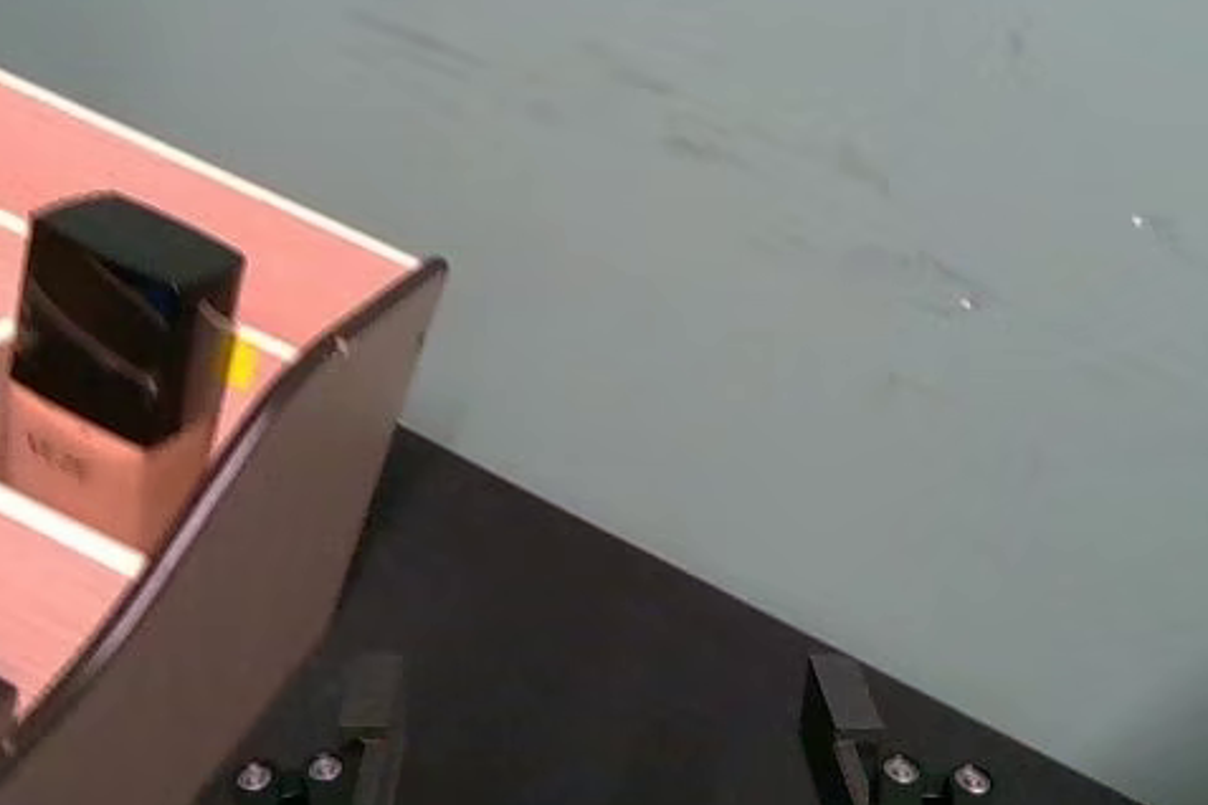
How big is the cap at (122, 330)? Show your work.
Physical size ≈ 4.8 cm
Endpoints: (106, 430), (143, 205)
Size in pixels = sqrt((143 - 106)^2 + (430 - 205)^2) = 228 px
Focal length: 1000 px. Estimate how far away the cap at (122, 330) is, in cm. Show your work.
Depth = focal length * physical size / size in pixels = 1000 * 4.8 / 228 = 21.1 cm
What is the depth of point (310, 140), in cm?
44.0
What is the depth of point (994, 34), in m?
0.34
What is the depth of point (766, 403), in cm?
41.7
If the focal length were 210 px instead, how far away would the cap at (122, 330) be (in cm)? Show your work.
Depth = focal length * physical size / size in pixels = 210 * 4.8 / 228 = 4.4 cm
